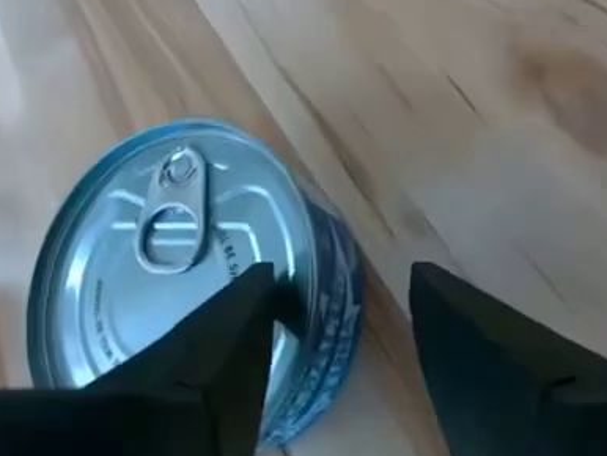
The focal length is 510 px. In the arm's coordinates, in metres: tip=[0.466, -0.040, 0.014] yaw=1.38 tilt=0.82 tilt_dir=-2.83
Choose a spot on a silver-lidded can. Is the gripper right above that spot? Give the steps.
Silver-lidded can: pixel (173, 282)
Spot straight below the gripper: (385, 302)
Offset right in the image: about -0.044 m
Offset up in the image: about 0.005 m
Image right, in the arm's axes = (cos(yaw), sin(yaw)) = (cos(1.38), sin(1.38)) = (0.190, 0.982)
Image up, in the arm's axes = (-sin(yaw), cos(yaw)) = (-0.982, 0.190)
Move = offset right * image right + offset up * image up = -0.044 * (0.190, 0.982) + 0.005 * (-0.982, 0.190) = (-0.013, -0.042) m
Target = tip + move = (0.466, -0.040) + (-0.013, -0.042) = (0.453, -0.082) m
Distance to move = sqrt((-0.013)^2 + (-0.042)^2) = 0.044 m
Lined up (within 0.02 m)? 0.044 >= 0.02, so no
